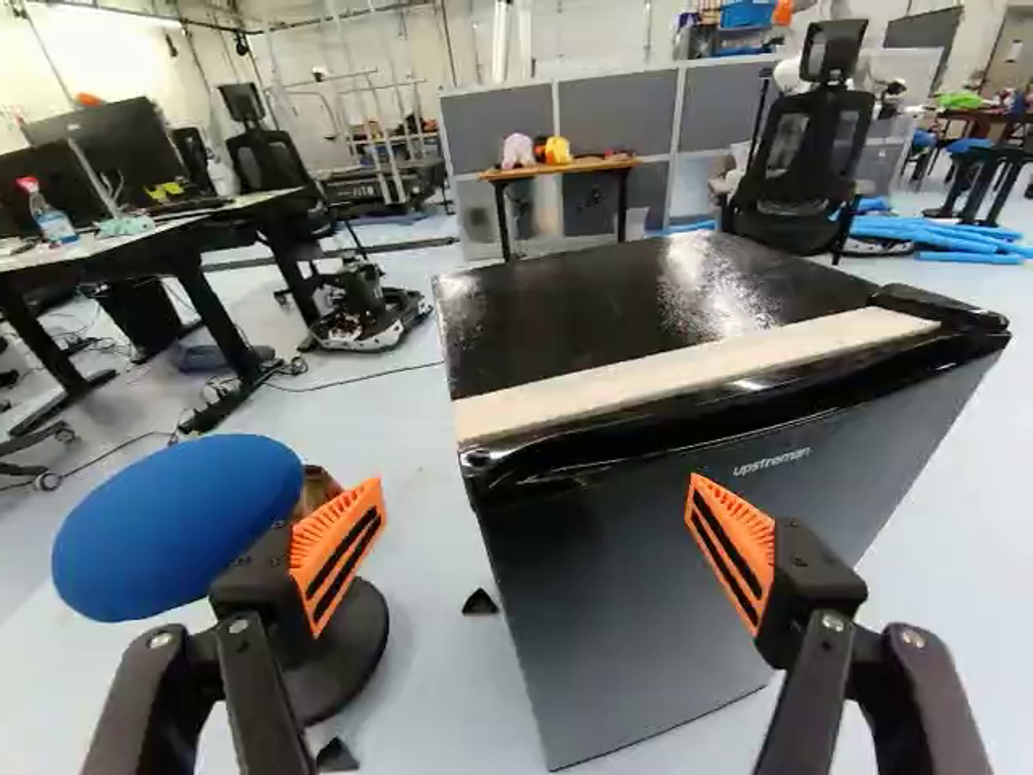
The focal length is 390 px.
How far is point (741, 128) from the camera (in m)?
2.740
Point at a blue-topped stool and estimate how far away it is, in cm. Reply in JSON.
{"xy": [202, 517], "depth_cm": 49.6}
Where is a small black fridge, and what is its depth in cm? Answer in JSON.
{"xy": [618, 370], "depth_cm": 31.1}
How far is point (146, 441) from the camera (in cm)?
163.2
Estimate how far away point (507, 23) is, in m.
2.595
